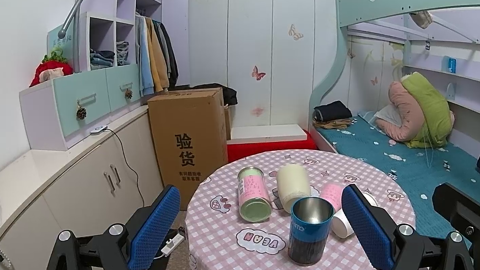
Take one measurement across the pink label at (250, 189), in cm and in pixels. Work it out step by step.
True size ~ 6.1 cm
Endpoints: (238, 192), (266, 187)
Apparent size = sqrt((266 - 238)**2 + (192 - 187)**2) = 28 px
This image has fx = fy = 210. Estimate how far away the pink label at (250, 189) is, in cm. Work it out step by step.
Distance = focal length * true size / apparent size = 210 * 6.1 / 28 = 45.8 cm
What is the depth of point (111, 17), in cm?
81.6
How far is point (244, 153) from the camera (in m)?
1.638
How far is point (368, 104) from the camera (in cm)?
200.5
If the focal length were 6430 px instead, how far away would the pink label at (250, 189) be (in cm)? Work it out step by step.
Distance = focal length * true size / apparent size = 6430 * 6.1 / 28 = 1400.8 cm
